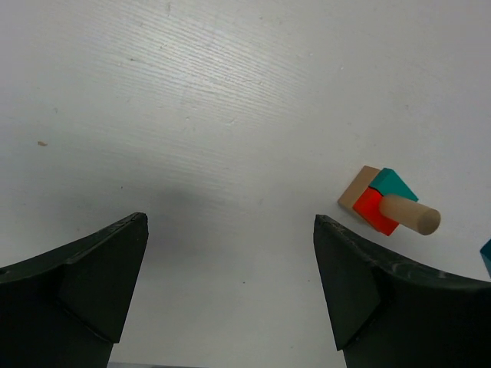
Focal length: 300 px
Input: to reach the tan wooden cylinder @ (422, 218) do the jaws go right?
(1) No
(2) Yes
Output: 2
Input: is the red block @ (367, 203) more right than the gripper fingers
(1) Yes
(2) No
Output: 1
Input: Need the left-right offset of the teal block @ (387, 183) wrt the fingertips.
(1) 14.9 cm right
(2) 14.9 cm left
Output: 1
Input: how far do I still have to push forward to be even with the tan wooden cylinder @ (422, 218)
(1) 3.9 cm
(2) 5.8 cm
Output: 2
